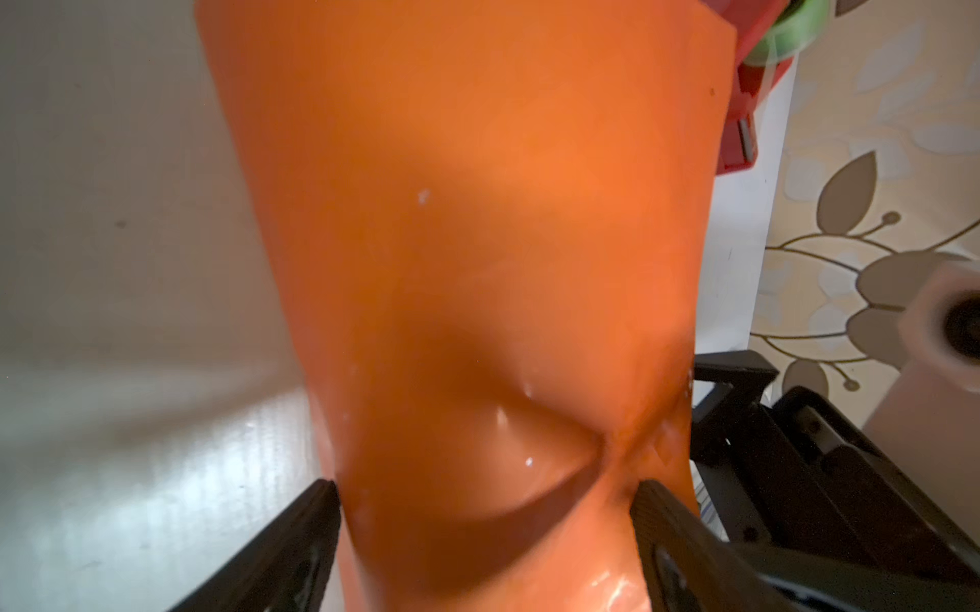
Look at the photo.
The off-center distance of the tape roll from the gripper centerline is nineteen centimetres to the right.
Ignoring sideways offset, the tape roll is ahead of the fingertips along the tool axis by nineteen centimetres.
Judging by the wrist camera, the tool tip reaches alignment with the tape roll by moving up.
